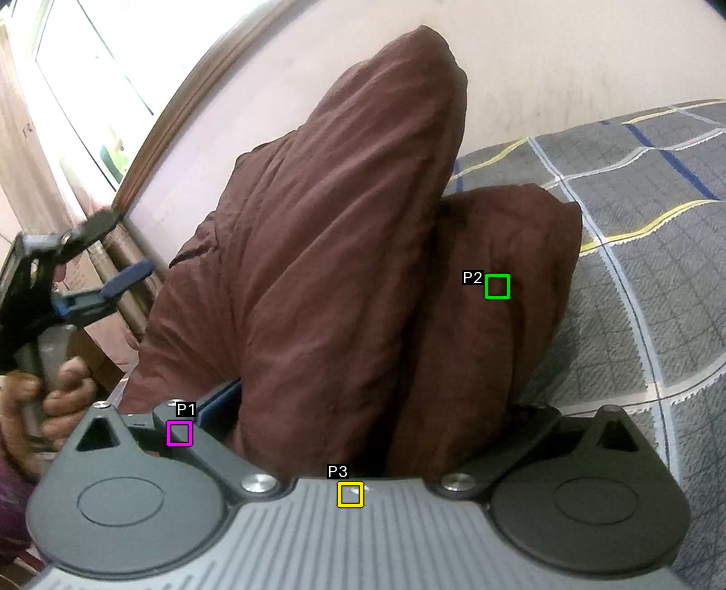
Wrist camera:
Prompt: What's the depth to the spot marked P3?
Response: 5.7 cm

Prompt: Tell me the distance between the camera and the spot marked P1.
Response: 7.5 cm

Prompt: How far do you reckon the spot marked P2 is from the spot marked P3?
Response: 6.0 cm

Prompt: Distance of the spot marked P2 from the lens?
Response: 8.2 cm

